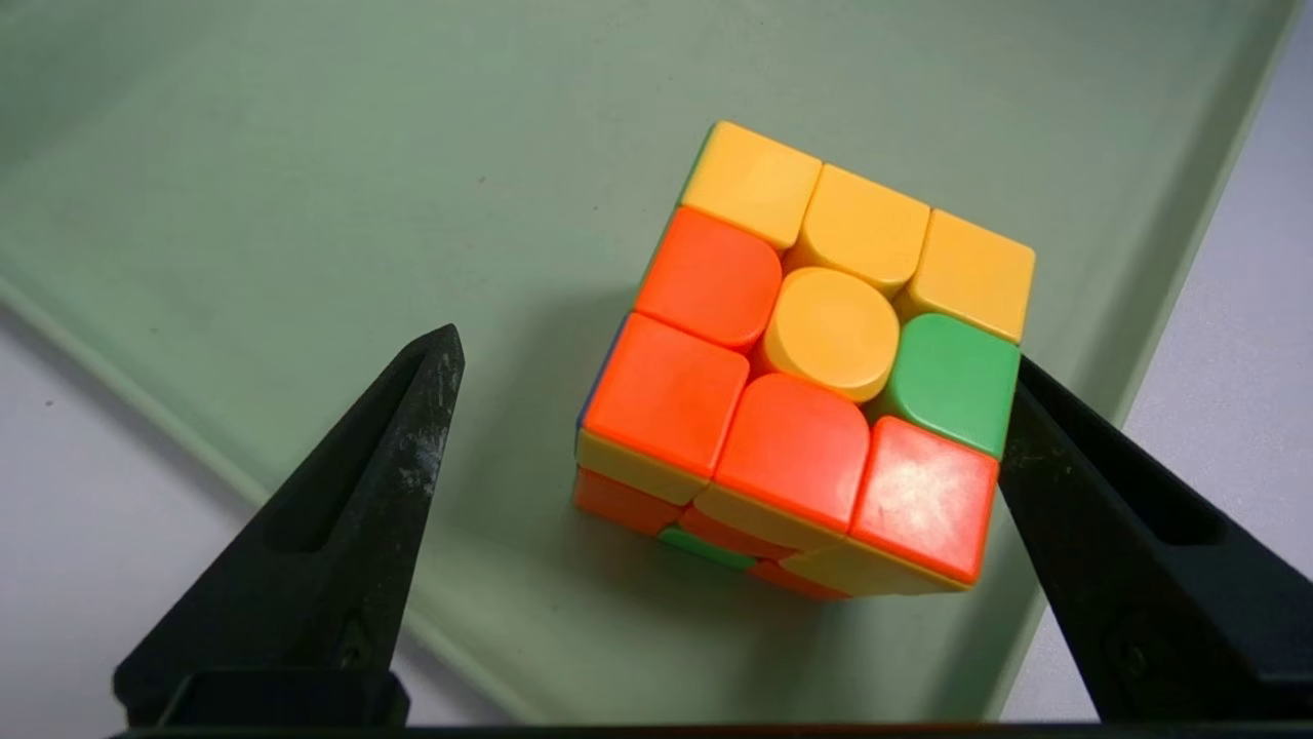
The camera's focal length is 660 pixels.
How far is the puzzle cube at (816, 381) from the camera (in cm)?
9.0
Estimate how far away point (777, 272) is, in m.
0.094
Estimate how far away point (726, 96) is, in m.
0.176
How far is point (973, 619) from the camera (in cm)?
13.5
